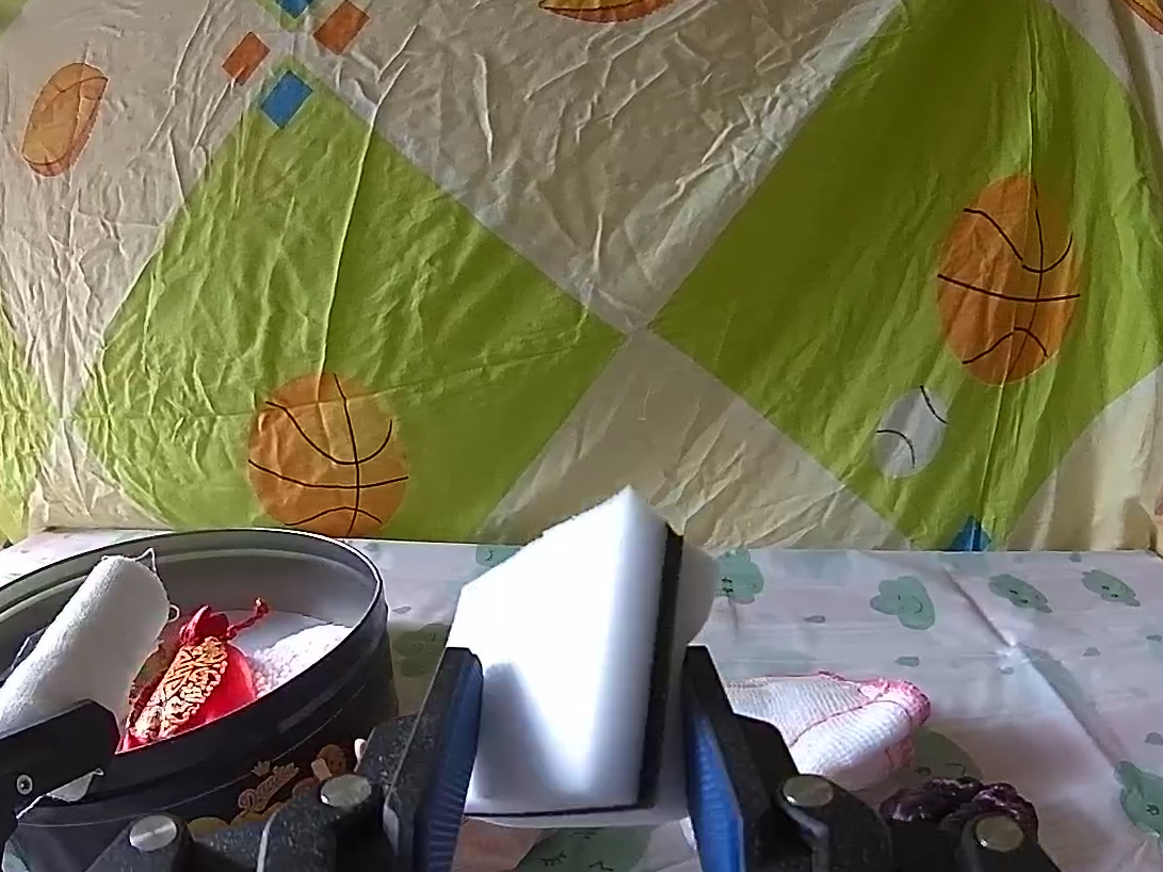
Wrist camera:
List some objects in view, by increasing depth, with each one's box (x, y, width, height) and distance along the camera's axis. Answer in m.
1. dark purple hair tie: [879, 776, 159, 66], 0.182 m
2. white pink cloth: [727, 671, 204, 120], 0.210 m
3. red pouch: [119, 599, 151, 154], 0.254 m

